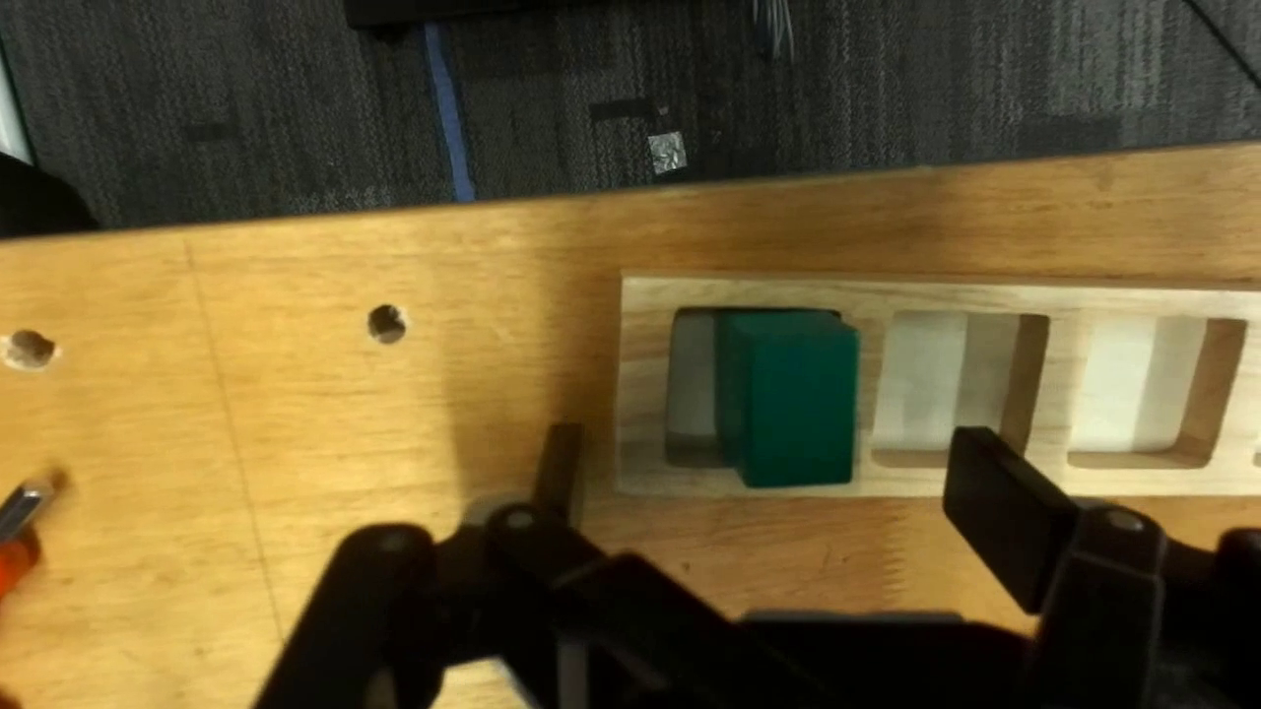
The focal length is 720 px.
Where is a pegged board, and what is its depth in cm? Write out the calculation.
Position in the image: (1105, 372)
Opposite edges: (938, 495), (939, 282)
Apparent size = sqrt((939 - 938)**2 + (495 - 282)**2) = 213 px
Physical size ~ 5.4 cm
Distance = focal length * physical size / apparent size = 720 * 5.4 / 213 = 18.3 cm
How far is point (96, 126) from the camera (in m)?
0.954
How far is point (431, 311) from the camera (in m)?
0.168
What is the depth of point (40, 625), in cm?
18.3
